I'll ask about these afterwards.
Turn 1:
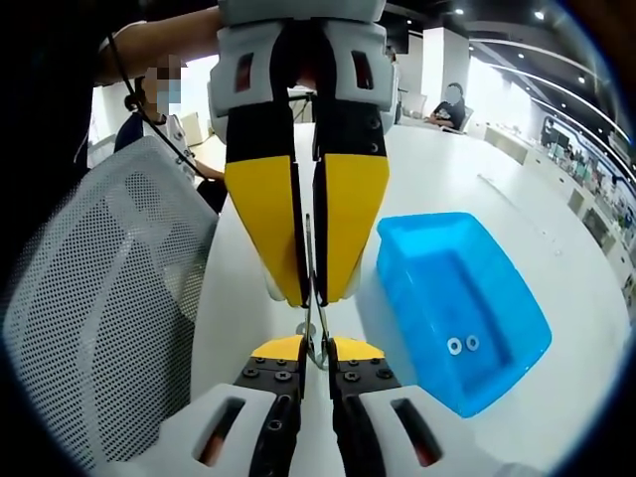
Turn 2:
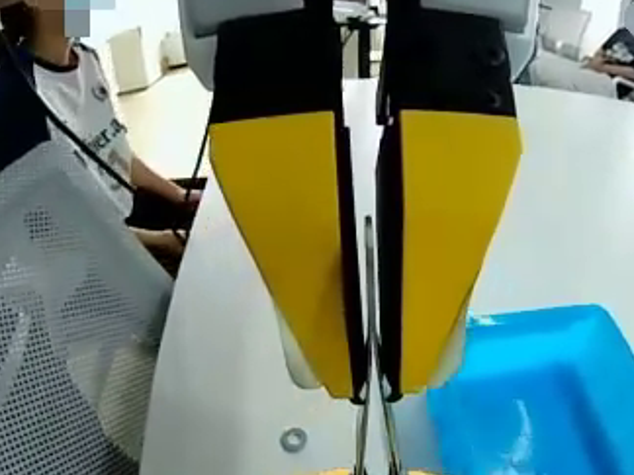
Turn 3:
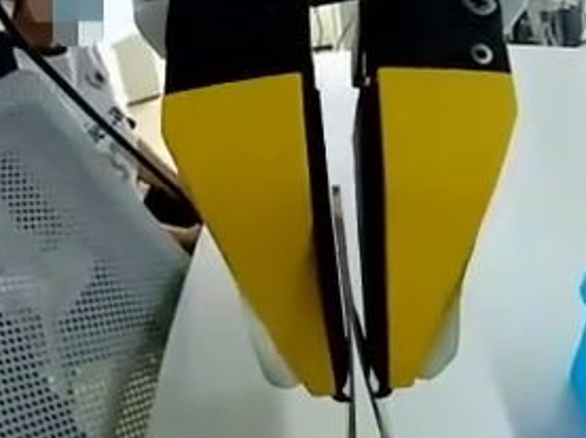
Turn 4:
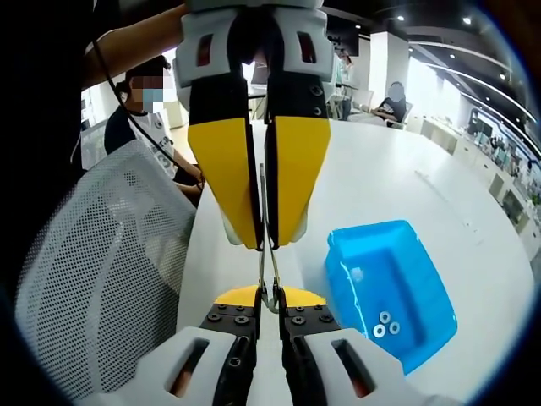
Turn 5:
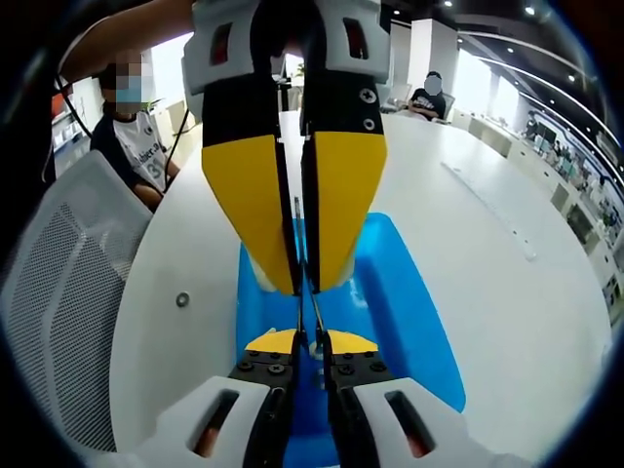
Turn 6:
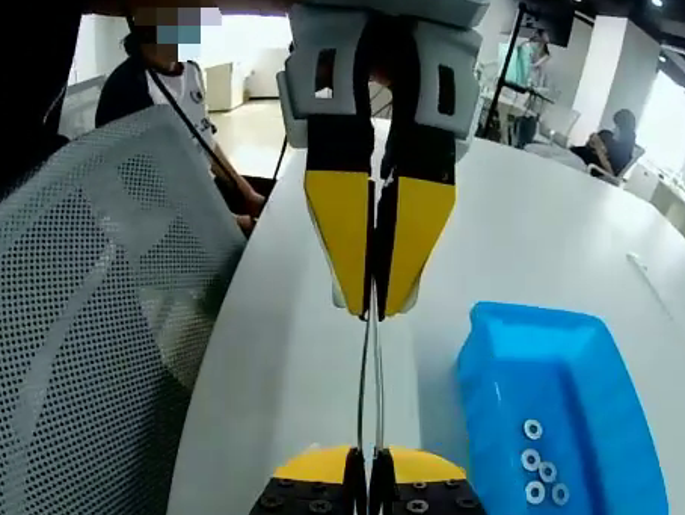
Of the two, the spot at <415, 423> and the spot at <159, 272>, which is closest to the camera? the spot at <415, 423>
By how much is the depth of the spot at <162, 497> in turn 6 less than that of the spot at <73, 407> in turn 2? 7.3 centimeters
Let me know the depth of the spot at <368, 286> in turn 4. ~17.6 centimeters
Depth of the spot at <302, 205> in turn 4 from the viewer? ~6.2 centimeters
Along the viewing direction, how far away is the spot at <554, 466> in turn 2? ~17.8 centimeters
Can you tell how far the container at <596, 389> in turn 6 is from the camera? ~16.4 centimeters
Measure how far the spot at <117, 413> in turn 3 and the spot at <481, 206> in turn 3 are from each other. ~19.4 centimeters
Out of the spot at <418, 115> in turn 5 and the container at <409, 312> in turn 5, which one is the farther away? the spot at <418, 115> in turn 5
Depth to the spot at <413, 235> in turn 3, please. ~5.9 centimeters
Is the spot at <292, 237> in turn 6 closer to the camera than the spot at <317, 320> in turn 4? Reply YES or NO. NO
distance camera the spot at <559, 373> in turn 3 ~14.9 centimeters
